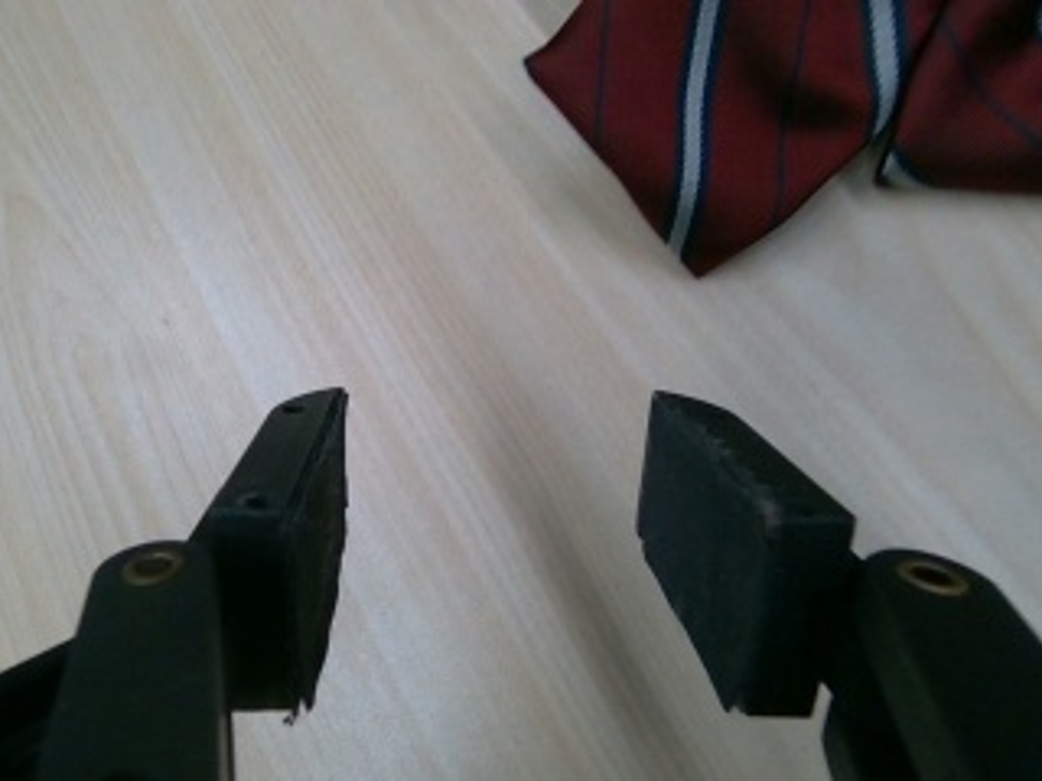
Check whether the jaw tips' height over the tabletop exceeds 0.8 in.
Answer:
Yes.
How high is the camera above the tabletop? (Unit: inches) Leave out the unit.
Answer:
6.5
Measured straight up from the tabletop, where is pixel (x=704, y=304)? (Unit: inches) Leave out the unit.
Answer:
0.0
